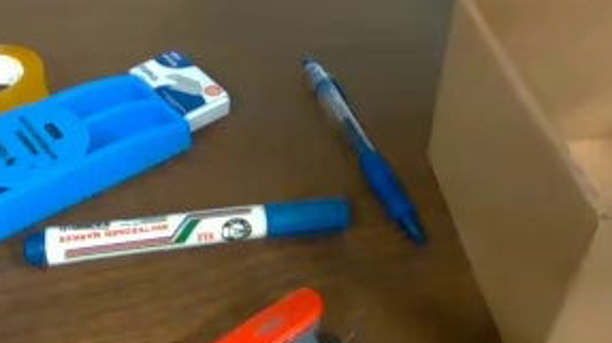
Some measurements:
Operator: what's the gap in depth from the spot at column 529, row 116 to the spot at column 248, row 96
[a] 32 cm
[b] 15 cm
Robot: b
Operator: what's the gap in depth from the spot at column 173, row 103 to the spot at column 282, row 41
[a] 13 cm
[b] 3 cm
[c] 8 cm
[d] 5 cm
Robot: c
Operator: Taking depth into account, what's the distance between the spot at column 9, row 273 and the spot at column 529, row 116?
[a] 10 cm
[b] 22 cm
[c] 5 cm
[d] 46 cm
Robot: b
Operator: How far into the scene is the spot at column 602, row 39, counting from the camera?
[a] 60 cm
[b] 33 cm
Robot: b
Operator: How far is the spot at column 602, row 39 located from the spot at column 248, row 96?
[a] 10 cm
[b] 19 cm
Robot: b
